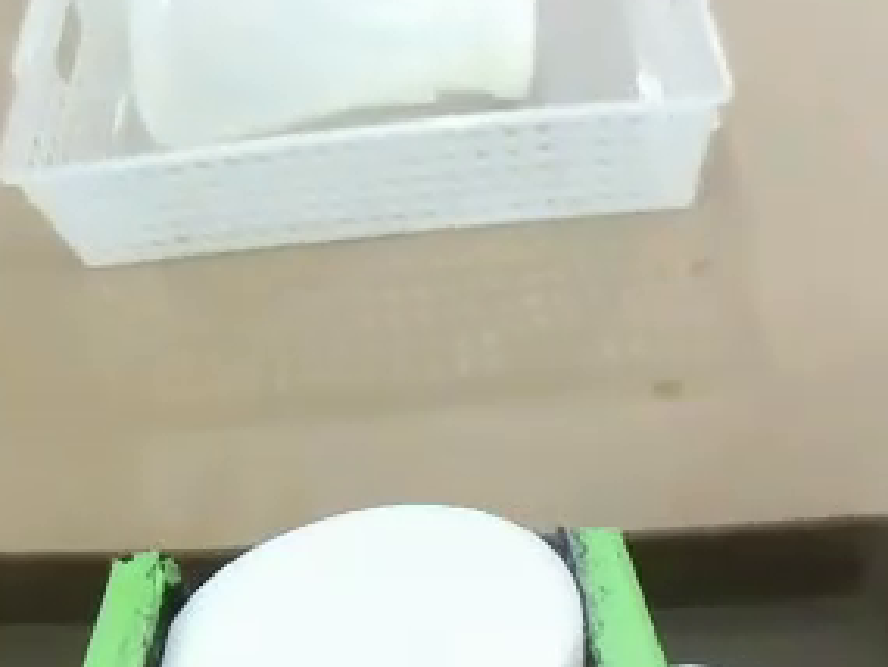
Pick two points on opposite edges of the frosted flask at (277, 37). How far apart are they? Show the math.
Real size ≈ 16.7 cm
Edge pixels: (132, 37), (534, 37)
Size in the image = 534 - 132 = 402 px
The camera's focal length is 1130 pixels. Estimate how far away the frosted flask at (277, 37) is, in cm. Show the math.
Depth = focal length · real size / size in the image = 1130 · 16.7 / 402 = 46.9 cm
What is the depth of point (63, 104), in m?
0.480
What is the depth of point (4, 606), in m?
0.397
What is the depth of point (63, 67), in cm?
48.5
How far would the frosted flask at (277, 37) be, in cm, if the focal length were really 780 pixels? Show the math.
Depth = focal length · real size / size in the image = 780 · 16.7 / 402 = 32.4 cm
